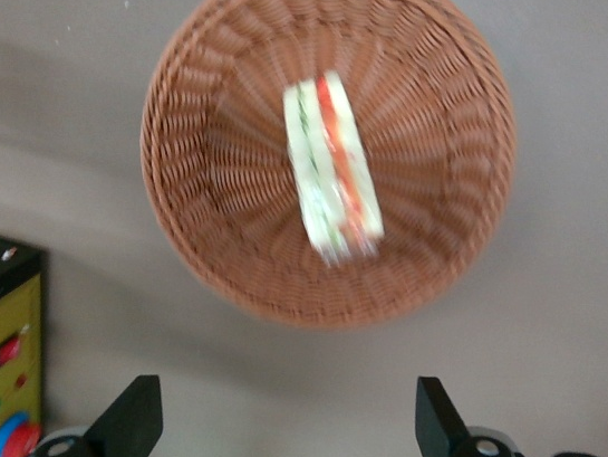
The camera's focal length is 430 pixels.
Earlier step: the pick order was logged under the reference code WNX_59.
How much reach is still needed along the approach axis to get level with the sandwich at [333, 164] (millimeters)?
=> approx. 157 millimeters
What is the projected distance from the fingertips to the basket at [211, 193] along the approach direction (millimeters)?
=> approx. 260 millimeters
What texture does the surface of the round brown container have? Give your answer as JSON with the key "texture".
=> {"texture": "woven"}
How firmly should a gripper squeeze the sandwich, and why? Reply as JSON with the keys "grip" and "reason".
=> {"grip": "gentle", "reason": "it looks soft and could be crushed"}
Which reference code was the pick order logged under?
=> The pick order was logged under the reference code WNX_59.
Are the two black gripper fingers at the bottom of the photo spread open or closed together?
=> The gripper fingers are spread open.
